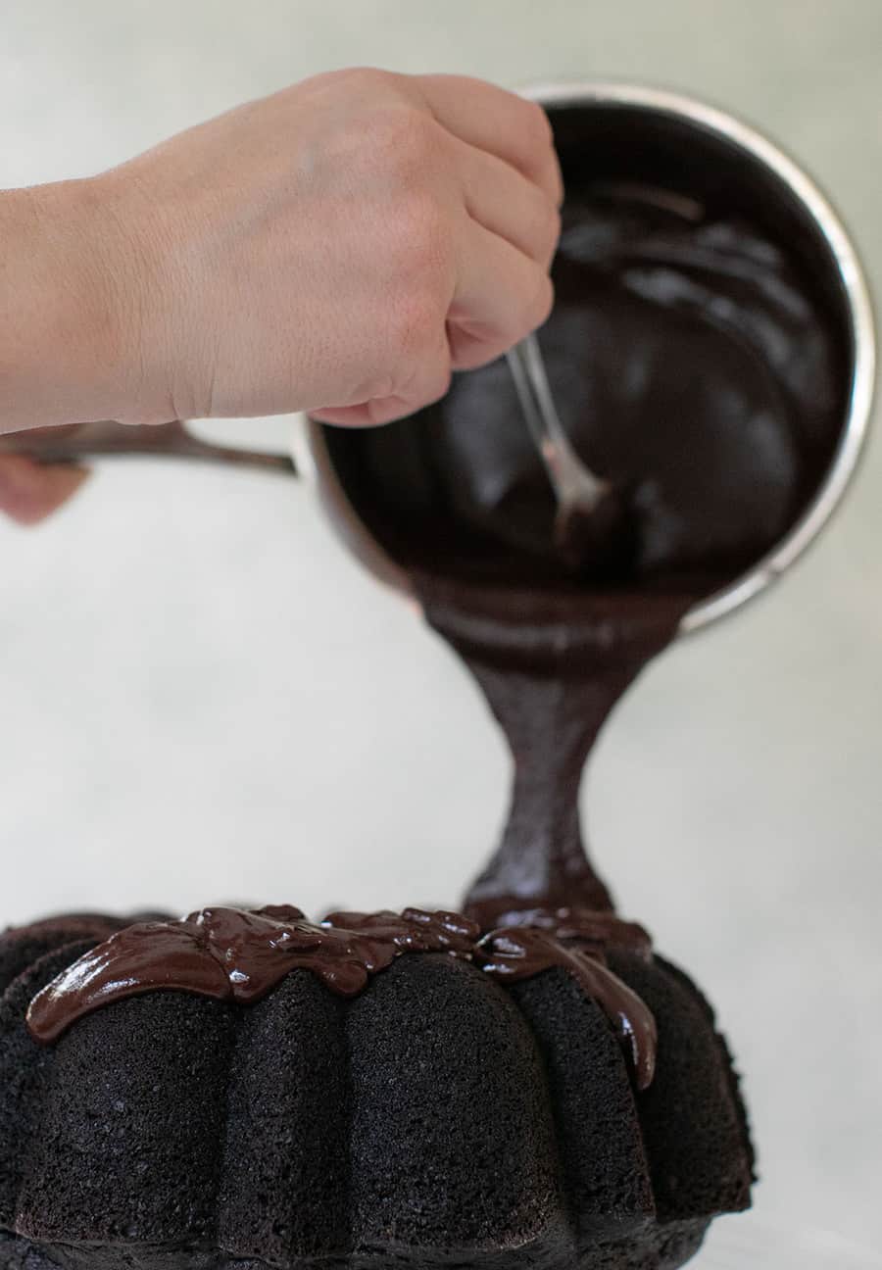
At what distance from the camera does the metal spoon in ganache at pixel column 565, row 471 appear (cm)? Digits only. 57.9
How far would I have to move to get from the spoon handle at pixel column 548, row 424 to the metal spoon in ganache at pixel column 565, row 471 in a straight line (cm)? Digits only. 1.4
